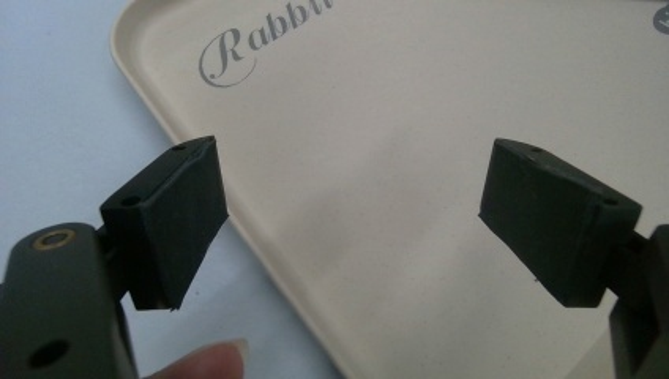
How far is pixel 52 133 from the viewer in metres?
0.156

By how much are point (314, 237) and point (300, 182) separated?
0.026 meters

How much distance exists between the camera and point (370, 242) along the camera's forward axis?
0.479ft

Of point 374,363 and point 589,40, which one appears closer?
point 374,363

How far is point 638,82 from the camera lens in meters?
0.181

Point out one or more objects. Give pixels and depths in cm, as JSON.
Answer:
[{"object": "tray", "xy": [379, 103], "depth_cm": 16.9}]

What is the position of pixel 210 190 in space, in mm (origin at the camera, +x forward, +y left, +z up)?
(93, 33, 0)

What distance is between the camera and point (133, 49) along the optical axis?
6.67 inches

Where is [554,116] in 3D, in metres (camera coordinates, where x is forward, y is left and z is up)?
(0.172, -0.113, 0.037)

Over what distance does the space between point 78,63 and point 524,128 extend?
22.5cm

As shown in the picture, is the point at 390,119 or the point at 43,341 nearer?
the point at 43,341

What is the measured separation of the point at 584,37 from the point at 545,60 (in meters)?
0.031

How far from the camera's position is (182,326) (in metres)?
0.131

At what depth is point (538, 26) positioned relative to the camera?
0.191m

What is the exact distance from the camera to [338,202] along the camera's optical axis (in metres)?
0.151

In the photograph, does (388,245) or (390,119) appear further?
(390,119)

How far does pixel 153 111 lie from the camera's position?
0.483 feet

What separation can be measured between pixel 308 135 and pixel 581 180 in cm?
11.2
